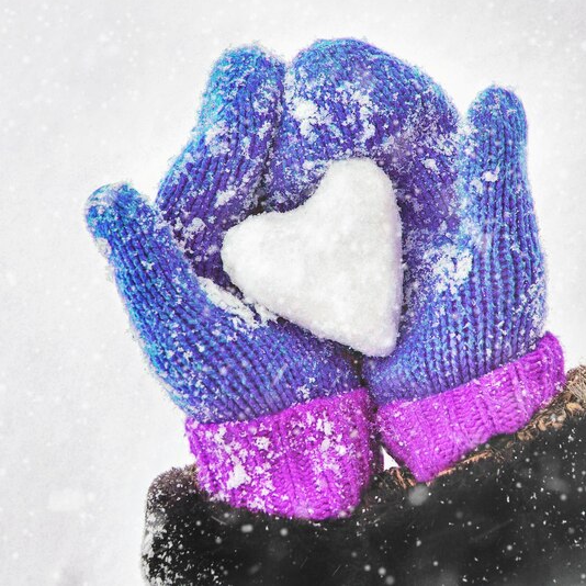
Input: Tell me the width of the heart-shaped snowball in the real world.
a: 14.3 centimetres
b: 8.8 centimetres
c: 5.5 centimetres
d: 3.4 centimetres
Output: b
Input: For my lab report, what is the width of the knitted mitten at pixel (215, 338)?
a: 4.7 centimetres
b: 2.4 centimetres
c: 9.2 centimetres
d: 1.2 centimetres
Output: c
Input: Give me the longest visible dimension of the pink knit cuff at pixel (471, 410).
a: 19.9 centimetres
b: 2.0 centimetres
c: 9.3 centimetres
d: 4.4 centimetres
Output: c
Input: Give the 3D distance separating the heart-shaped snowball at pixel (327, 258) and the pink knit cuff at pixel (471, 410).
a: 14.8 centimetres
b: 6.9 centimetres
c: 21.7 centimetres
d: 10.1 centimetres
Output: d
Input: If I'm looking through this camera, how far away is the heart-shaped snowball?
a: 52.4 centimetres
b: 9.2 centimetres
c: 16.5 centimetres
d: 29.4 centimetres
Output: a
